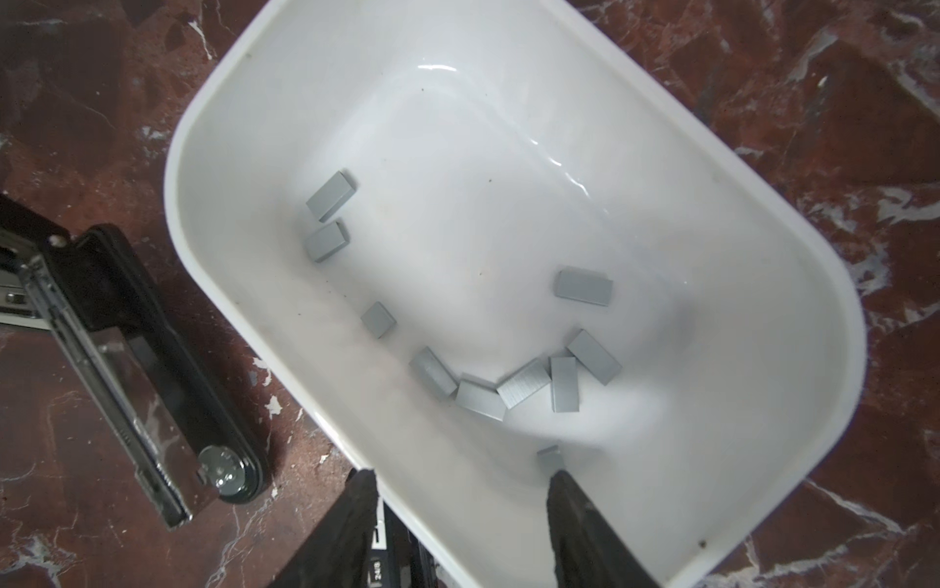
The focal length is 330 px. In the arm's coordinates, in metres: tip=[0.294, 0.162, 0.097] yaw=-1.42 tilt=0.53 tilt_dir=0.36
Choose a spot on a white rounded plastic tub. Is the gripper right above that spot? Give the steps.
White rounded plastic tub: at (458, 101)
Spot straight below the gripper: (473, 405)
Gap right in the image: about -0.007 m
Gap up in the image: about 0.156 m
Image right, in the arm's axes = (cos(yaw), sin(yaw)) = (cos(-1.42), sin(-1.42)) = (0.150, -0.989)
Image up, in the arm's axes = (-sin(yaw), cos(yaw)) = (0.989, 0.150)
Move = gap right * image right + gap up * image up = -0.007 * (0.150, -0.989) + 0.156 * (0.989, 0.150) = (0.153, 0.030) m
New position = tip + move = (0.294, 0.162) + (0.153, 0.030) = (0.447, 0.192) m
Length of the move = sqrt(0.153^2 + 0.030^2) = 0.156 m
Lined up (within 0.02 m)? 0.156 >= 0.02, so no
